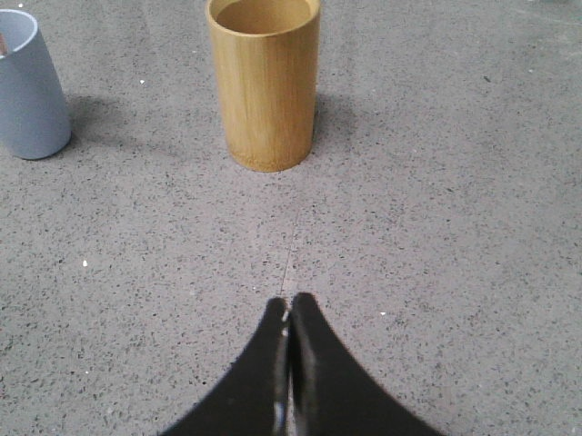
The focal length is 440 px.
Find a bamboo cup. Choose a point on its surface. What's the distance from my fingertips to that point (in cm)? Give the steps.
Where the fingertips would meet: pixel (296, 329), depth ≈ 11.7 cm
Bamboo cup: pixel (265, 40), depth ≈ 28.5 cm
Ahead = object depth - fingertip depth = 28.5 - 11.7 = 16.8 cm
Right of the fingertips ≈ -1.9 cm
Down from the fingertips ≈ -13.9 cm
Total distance = √(ahead² + right² + down²) = √(16.8² + (-1.9)² + (-13.9)²) = 21.9 cm
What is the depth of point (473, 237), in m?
0.35
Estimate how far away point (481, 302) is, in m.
0.31
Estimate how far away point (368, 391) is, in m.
0.07
